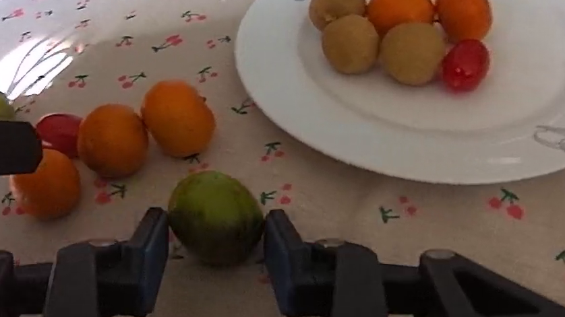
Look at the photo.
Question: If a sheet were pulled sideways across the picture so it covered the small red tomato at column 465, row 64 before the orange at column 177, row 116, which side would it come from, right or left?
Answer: right

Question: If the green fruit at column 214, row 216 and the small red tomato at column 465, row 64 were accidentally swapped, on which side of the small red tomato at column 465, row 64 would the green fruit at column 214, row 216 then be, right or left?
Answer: right

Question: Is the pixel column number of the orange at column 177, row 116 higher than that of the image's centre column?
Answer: no

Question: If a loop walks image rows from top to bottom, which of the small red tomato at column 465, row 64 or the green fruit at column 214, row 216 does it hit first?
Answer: the small red tomato

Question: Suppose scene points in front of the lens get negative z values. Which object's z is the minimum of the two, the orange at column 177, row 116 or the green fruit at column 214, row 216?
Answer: the orange

